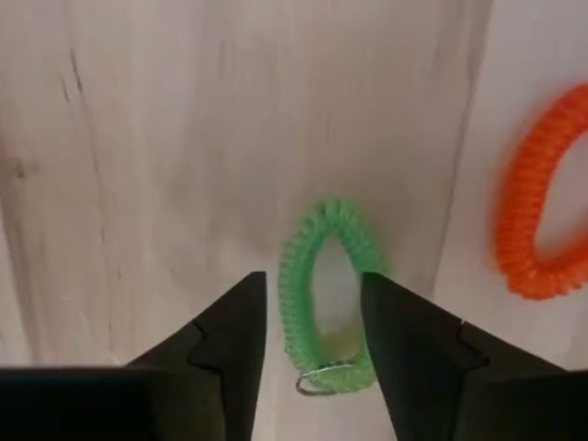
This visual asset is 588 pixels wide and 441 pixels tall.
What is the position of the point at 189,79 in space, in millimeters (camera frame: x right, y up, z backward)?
(-28, 38, -106)

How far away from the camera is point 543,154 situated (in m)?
0.105

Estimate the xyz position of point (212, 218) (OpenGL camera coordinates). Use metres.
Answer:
(-0.025, 0.001, -0.119)

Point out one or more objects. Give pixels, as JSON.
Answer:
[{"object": "green coil band", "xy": [328, 288]}, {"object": "orange coil band", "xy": [570, 189]}]

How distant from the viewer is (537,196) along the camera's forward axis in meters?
0.107

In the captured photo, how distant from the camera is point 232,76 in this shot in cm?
10.6

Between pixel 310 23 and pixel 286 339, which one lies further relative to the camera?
pixel 286 339

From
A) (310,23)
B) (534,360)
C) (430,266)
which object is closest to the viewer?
(534,360)

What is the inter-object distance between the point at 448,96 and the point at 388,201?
3.2cm

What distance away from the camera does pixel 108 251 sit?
12.4 centimetres

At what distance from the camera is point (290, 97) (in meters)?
0.107

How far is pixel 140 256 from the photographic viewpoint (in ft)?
0.408

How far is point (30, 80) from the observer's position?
0.355 ft

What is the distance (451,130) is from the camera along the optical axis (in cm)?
10.8

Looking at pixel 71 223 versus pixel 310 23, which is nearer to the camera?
pixel 310 23

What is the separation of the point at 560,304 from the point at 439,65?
3.22 inches

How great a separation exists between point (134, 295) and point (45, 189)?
4.3cm
